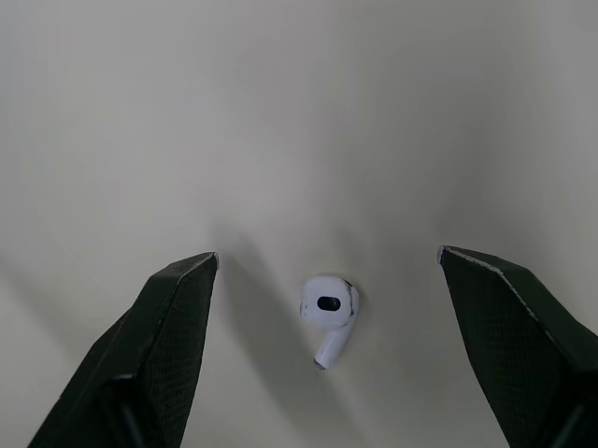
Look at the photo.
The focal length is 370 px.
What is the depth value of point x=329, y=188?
10.1 centimetres

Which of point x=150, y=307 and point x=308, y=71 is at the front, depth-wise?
Point x=150, y=307

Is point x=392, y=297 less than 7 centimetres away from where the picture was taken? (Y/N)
N

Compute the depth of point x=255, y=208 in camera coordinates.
10.3 centimetres

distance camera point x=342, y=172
9.9 centimetres

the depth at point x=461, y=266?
8.9 centimetres

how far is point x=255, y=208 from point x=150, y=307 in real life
4.4 centimetres

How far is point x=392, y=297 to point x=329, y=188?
3.8 centimetres

